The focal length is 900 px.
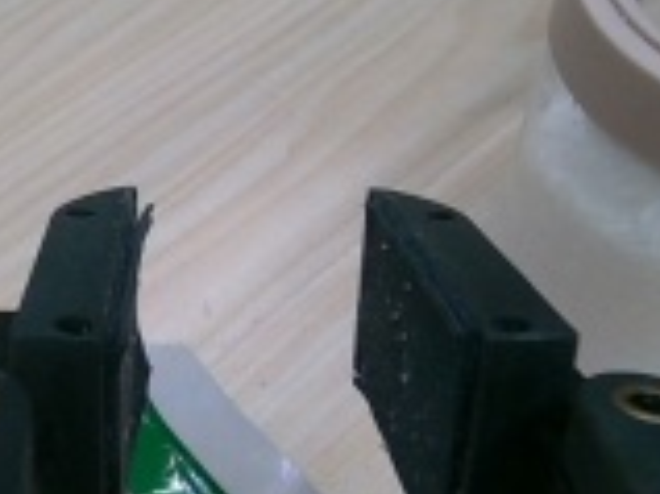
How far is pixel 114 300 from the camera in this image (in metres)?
0.084

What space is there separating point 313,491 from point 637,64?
0.276 feet

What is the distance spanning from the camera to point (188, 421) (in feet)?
0.475

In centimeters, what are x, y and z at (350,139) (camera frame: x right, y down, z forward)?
(0.5, -3.2, 26.9)

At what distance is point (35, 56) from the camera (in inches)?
11.33

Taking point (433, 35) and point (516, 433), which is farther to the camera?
point (433, 35)

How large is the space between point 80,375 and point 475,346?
0.035 m

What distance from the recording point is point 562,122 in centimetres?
17.5

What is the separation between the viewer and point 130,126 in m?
0.269

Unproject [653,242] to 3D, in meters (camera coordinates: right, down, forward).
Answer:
(0.056, -0.001, 0.169)

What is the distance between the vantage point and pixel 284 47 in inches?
11.57

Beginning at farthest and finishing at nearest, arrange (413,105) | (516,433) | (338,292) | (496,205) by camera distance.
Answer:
(413,105)
(496,205)
(338,292)
(516,433)

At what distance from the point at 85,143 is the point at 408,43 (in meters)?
0.108

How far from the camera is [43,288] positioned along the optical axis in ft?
0.275

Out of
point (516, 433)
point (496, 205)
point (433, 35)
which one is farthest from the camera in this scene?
point (433, 35)

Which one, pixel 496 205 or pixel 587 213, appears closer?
pixel 587 213

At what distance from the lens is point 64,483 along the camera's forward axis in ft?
0.255

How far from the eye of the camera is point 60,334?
0.076 m

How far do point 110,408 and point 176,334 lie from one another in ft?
0.482

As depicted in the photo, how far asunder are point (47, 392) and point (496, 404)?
0.039m

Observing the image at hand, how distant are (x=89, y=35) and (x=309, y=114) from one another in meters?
0.083

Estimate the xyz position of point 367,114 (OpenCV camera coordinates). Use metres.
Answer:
(0.010, -0.040, 0.276)

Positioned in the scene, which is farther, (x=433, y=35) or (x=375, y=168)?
(x=433, y=35)
